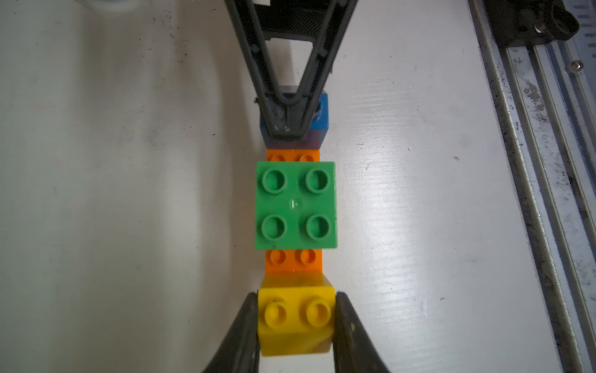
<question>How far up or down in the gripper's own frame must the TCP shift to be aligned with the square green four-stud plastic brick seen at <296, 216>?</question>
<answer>up 4.0 centimeters</answer>
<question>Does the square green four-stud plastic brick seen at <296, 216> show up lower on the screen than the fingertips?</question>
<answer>no</answer>
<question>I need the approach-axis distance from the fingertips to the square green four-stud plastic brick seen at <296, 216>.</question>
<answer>0.7 centimeters</answer>
